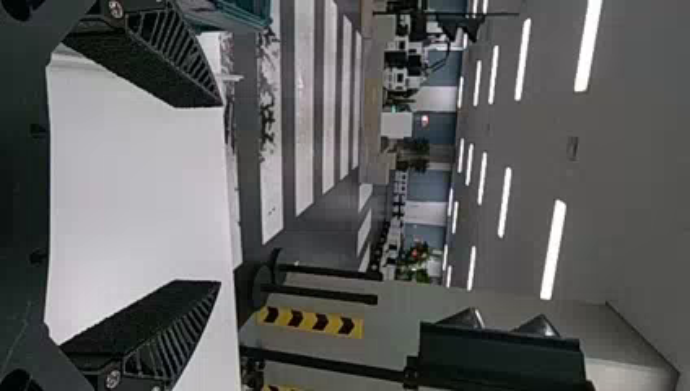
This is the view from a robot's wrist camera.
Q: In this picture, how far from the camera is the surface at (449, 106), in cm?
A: about 1175.8 cm
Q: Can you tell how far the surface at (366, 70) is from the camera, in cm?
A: about 668.5 cm
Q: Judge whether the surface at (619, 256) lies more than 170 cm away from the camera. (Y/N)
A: Y
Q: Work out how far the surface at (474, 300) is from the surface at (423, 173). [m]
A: about 9.629 m
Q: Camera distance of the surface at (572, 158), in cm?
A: about 366.4 cm
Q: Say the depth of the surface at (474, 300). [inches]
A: about 113.7 in
